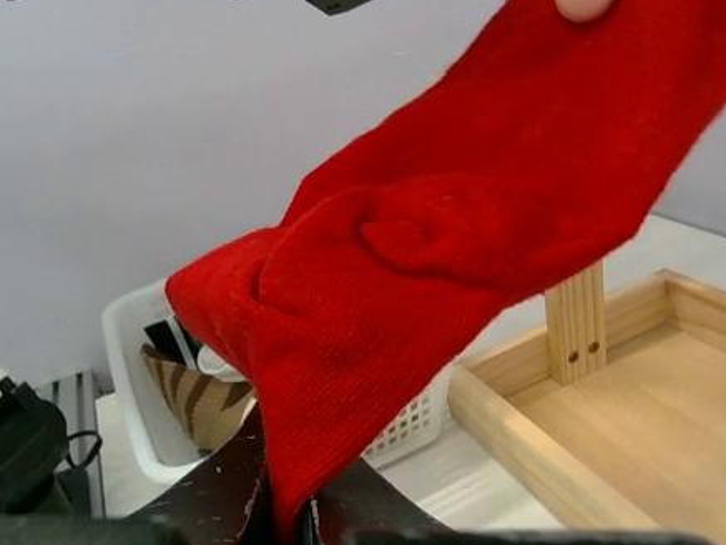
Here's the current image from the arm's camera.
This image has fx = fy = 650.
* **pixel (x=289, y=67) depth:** 30.2 inches
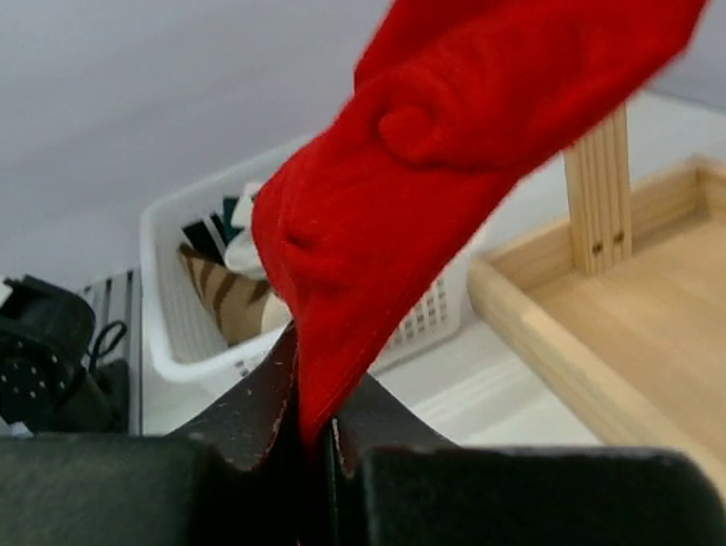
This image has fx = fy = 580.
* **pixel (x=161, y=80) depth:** 26.3 inches
